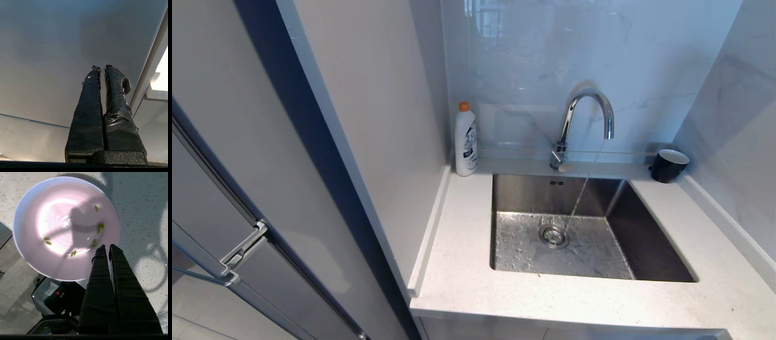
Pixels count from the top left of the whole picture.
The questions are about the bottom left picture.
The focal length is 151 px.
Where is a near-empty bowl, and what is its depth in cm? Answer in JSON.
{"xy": [55, 260], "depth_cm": 20.8}
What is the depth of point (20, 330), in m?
1.413
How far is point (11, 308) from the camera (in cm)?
128.7
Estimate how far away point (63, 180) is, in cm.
15.0
